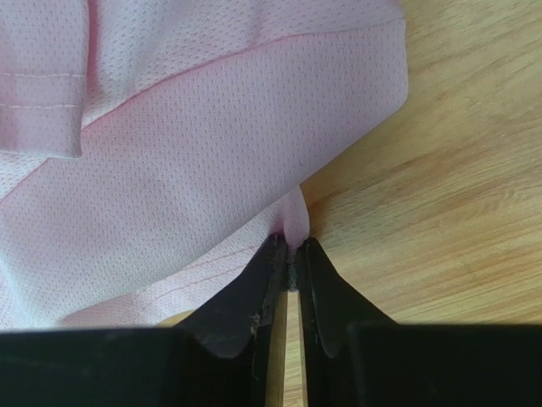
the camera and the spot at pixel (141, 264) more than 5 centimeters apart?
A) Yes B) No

A

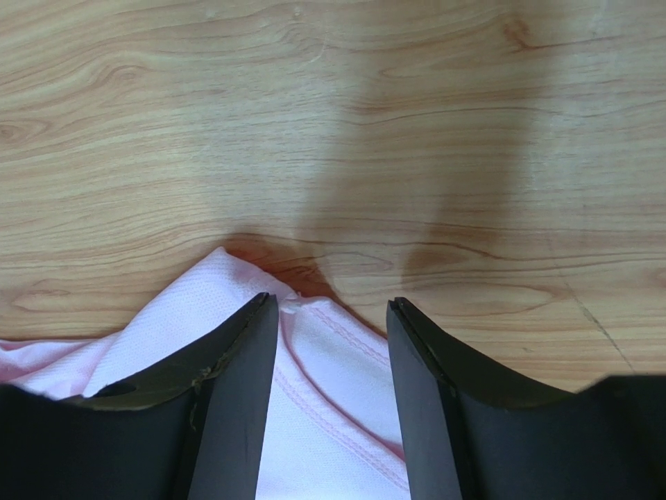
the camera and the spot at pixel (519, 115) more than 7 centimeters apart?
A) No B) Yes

B

